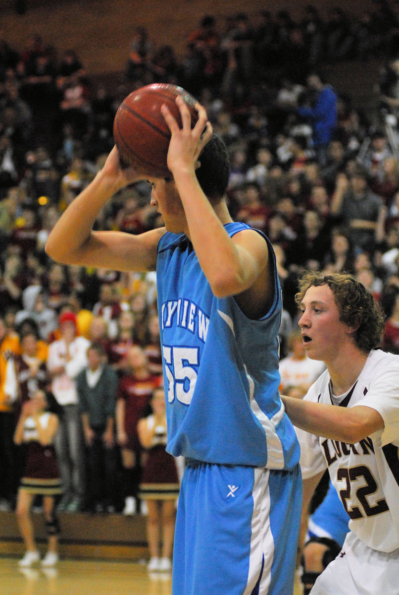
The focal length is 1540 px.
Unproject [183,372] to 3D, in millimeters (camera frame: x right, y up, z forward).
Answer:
(-47, -220, 4516)

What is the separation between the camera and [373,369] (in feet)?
19.4

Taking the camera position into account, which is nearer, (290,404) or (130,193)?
(290,404)

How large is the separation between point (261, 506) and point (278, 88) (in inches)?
904

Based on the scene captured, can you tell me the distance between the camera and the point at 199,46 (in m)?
30.4

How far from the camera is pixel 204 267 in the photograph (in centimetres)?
401

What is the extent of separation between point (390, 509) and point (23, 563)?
33.3 feet

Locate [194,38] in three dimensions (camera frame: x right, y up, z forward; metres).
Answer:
(-0.09, 5.21, 31.02)

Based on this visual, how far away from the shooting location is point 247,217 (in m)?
18.7

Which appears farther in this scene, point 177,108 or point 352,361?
point 352,361

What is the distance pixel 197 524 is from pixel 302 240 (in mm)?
12945

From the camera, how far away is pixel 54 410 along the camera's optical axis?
52.0 feet

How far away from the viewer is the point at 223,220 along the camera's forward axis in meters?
4.62

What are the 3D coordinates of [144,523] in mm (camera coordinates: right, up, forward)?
(-557, -2301, 15680)

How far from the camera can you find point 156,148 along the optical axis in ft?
14.3

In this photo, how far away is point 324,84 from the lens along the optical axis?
82.0ft

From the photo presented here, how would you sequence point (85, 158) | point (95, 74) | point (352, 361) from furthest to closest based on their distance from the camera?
point (95, 74), point (85, 158), point (352, 361)

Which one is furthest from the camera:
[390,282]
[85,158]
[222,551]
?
[85,158]

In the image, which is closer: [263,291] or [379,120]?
[263,291]

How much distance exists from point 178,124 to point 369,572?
232 centimetres

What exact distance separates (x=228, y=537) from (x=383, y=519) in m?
1.61

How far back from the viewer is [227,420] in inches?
171

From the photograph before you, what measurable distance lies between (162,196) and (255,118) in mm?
21044
